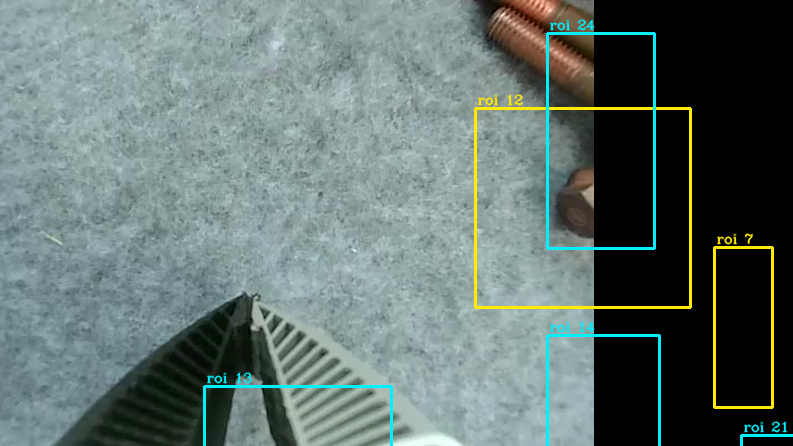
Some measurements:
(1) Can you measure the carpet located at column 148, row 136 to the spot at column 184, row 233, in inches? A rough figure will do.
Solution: 1
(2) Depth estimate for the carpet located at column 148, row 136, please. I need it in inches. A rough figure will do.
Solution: 5
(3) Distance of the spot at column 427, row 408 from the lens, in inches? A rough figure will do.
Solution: 5
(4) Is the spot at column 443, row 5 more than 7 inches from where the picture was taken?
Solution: no
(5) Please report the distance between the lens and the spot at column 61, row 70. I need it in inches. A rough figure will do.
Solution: 5
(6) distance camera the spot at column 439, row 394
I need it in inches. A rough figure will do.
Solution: 5
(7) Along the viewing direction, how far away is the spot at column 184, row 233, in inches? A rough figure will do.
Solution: 5
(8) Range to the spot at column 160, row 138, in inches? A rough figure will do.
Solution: 5
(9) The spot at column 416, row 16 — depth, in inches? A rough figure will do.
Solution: 6
